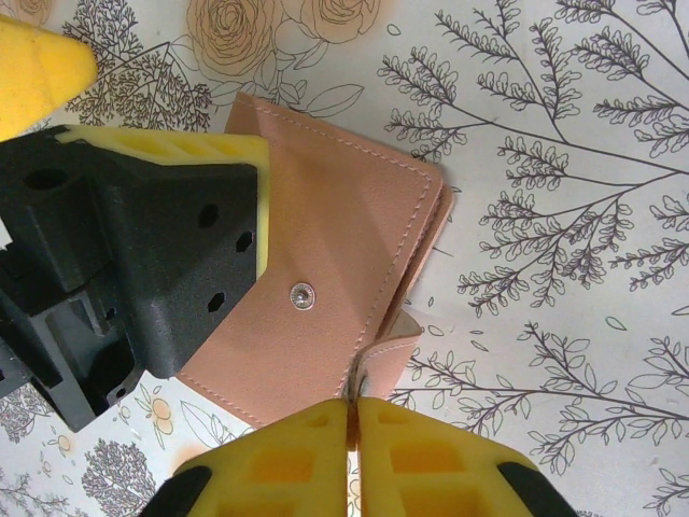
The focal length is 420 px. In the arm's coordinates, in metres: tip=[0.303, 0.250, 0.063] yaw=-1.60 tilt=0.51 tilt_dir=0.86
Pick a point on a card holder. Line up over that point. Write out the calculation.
Card holder: pixel (345, 248)
Where the gripper would land: (397, 364)
Gap right in the image ≈ -0.018 m
Gap up in the image ≈ 0.034 m
Image right, in the arm's axes = (cos(yaw), sin(yaw)) = (cos(-1.60), sin(-1.60)) = (-0.029, -1.000)
Image up, in the arm's axes = (-sin(yaw), cos(yaw)) = (1.000, -0.029)
Move = gap right × image right + gap up × image up = -0.018 × (-0.029, -1.000) + 0.034 × (1.000, -0.029) = (0.035, 0.017) m
New position = tip + move = (0.303, 0.250) + (0.035, 0.017) = (0.338, 0.267) m
Distance to move = √(0.035² + 0.017²) = 0.039 m
Lined up before the move (within 0.02 m)? 0.039 ≥ 0.02, so no
